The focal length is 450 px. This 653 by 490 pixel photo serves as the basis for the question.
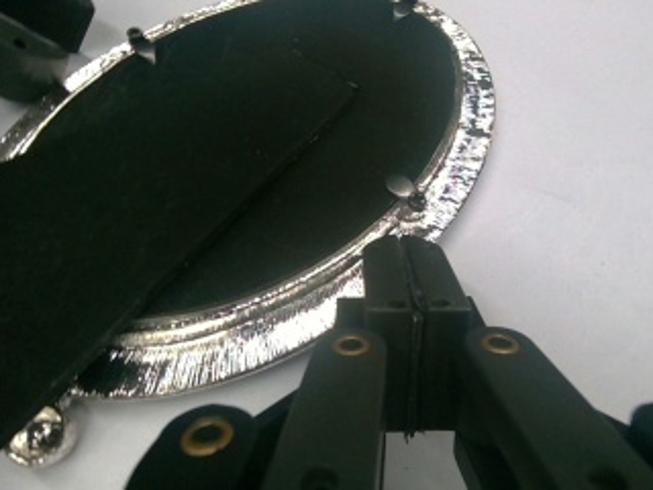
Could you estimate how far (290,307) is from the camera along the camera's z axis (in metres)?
0.09

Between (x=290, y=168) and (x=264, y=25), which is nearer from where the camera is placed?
(x=290, y=168)

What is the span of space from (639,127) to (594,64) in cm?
3.4

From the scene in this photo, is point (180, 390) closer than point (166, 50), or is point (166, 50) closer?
point (180, 390)

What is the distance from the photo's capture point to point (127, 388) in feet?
0.28

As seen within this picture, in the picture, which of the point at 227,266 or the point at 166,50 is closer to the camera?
the point at 227,266

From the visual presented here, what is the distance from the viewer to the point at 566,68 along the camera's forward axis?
0.16 m

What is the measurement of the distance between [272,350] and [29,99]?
0.400 feet

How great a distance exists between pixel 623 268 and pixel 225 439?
0.12 meters

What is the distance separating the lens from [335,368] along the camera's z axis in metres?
0.06

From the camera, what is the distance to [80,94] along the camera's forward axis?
0.460ft

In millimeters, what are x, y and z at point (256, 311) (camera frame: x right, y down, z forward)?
(-14, 13, 90)

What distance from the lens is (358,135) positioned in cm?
11.9

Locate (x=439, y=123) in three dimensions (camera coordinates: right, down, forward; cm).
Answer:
(3.2, -3.4, 12.1)

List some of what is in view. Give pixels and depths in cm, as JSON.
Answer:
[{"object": "black easel stand", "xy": [111, 223], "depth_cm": 9.7}, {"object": "black back panel", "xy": [376, 143], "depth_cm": 11.6}]

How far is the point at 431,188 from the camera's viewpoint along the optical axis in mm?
105

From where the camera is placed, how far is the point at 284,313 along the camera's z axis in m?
0.09

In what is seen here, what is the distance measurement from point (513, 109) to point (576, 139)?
0.02 metres
